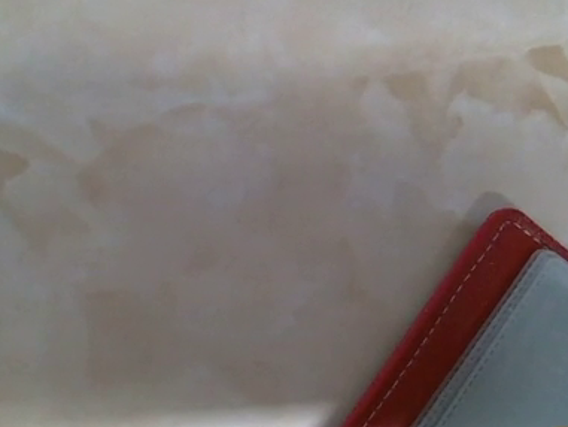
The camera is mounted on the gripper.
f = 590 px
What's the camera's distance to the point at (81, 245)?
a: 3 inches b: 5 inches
b

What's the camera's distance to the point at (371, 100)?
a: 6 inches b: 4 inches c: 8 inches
a

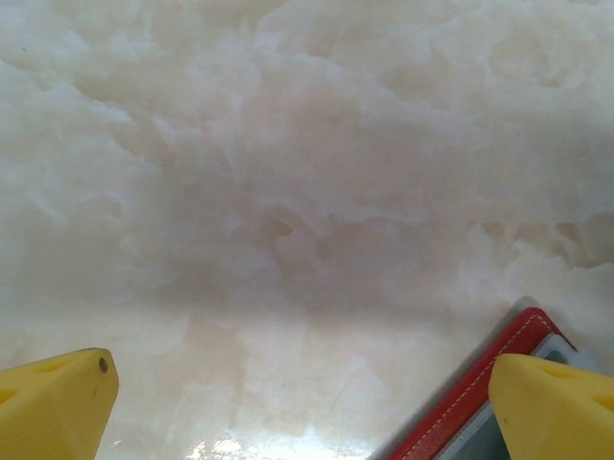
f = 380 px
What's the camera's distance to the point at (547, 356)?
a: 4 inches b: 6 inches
b

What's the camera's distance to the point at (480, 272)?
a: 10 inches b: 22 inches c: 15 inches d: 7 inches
d

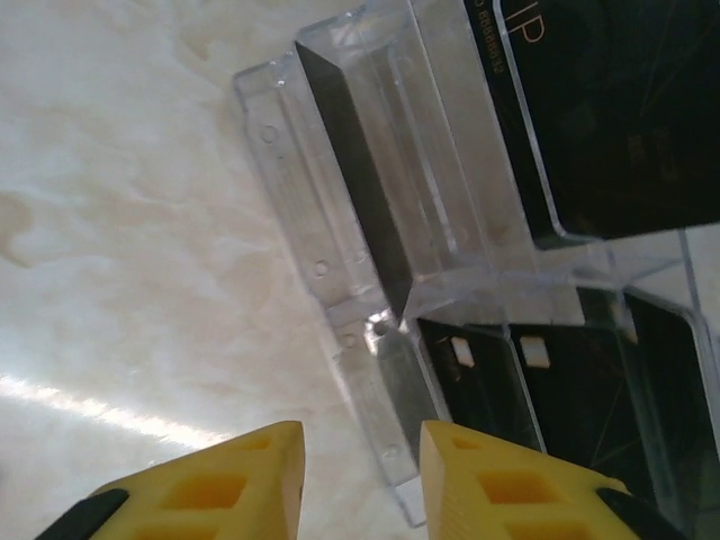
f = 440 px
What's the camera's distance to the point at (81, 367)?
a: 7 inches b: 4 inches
a

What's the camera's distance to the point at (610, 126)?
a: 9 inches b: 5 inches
b

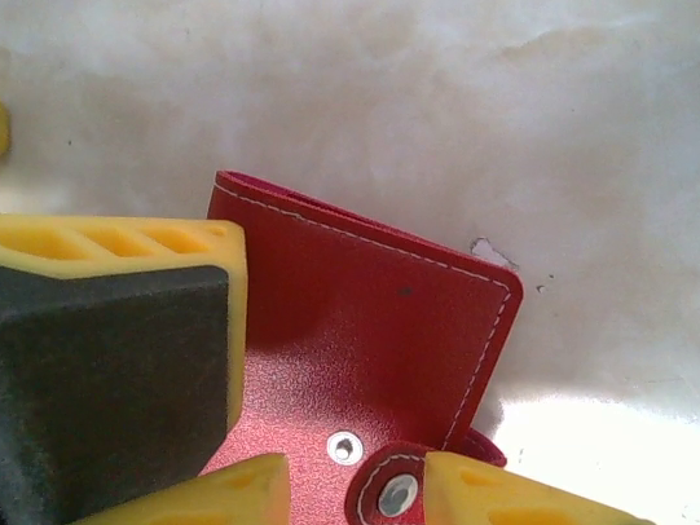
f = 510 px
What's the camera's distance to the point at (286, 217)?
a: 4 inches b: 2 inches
a

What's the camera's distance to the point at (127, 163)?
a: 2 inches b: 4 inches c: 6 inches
c

